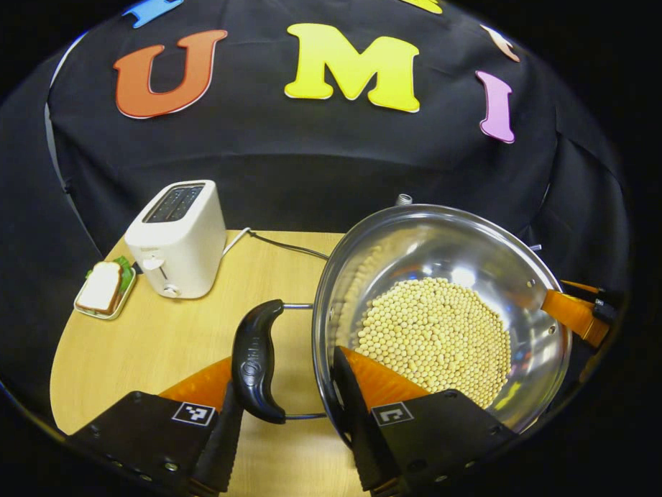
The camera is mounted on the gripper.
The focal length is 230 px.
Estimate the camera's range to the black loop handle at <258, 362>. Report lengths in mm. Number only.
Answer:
103
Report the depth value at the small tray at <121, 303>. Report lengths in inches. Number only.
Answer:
10.9
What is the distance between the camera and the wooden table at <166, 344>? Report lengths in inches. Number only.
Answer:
10.5
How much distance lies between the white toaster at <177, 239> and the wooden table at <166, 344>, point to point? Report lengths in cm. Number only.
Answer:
19.5
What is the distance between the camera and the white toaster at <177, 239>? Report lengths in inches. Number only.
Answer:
10.4
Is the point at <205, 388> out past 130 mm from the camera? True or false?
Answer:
False.
